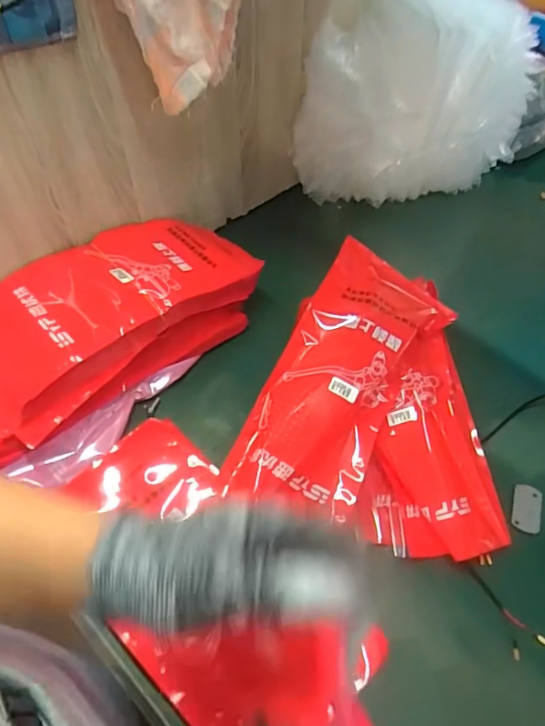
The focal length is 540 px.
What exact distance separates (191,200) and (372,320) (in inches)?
14.60

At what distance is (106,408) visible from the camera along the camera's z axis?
61.1cm

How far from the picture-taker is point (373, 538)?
0.558 m

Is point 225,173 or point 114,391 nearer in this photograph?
point 114,391

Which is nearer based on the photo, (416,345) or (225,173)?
(416,345)

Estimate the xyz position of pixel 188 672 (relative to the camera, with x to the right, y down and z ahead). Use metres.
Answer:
(-0.072, 0.264, 0.463)

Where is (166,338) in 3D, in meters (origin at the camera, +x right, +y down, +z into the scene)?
(-0.123, -0.029, 0.622)

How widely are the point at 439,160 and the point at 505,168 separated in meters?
0.187

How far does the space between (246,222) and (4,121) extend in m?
0.414

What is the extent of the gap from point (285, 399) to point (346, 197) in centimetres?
43.6

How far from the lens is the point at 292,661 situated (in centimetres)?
25.5

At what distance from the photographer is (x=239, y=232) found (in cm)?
86.7

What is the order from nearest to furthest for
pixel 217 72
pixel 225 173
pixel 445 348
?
pixel 217 72
pixel 445 348
pixel 225 173

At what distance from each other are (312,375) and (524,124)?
0.677 metres

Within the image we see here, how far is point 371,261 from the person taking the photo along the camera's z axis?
0.624m

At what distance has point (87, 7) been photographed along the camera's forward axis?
0.493m

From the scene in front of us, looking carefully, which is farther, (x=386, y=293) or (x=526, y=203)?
(x=526, y=203)

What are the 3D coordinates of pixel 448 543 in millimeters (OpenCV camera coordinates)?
(171, 176, 528)

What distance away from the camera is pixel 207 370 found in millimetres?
874

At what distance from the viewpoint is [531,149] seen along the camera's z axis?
3.106 ft

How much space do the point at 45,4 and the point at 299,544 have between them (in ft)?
1.720

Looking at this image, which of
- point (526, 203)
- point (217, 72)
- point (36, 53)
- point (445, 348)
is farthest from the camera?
point (526, 203)

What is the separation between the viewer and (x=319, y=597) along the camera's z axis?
0.783ft
